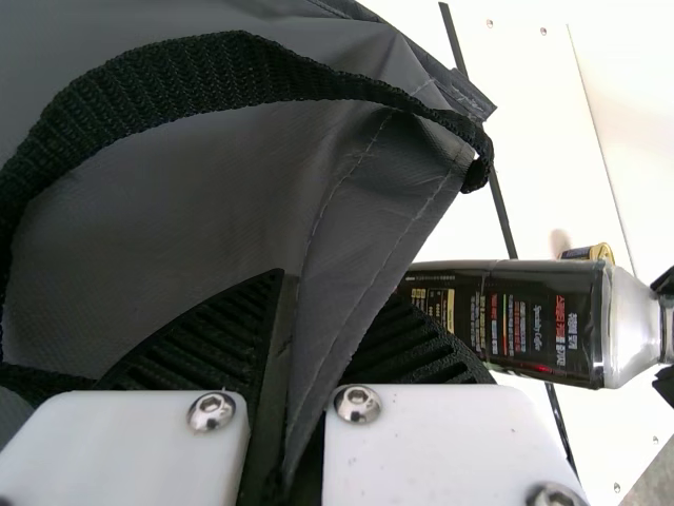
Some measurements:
What distance is there between the spot at x=512, y=156 and the spot at x=587, y=30 (cm)?
30.6 cm
Estimate the real-world distance between the spot at x=662, y=142 and the spot at x=628, y=137. Report lengths in cm.
4.7 cm
How far away does the spot at x=587, y=30 sit from the point where this was shot (cm)?
65.0 cm
How far apart are the spot at x=455, y=44 and the spot at x=596, y=455 in real space, point to point (cm)?
56.4 cm
At what distance from the camera does the spot at x=512, y=156 appear (cm)?
53.7 cm
Camera distance of the spot at x=662, y=142 (cm)?
59.5 cm
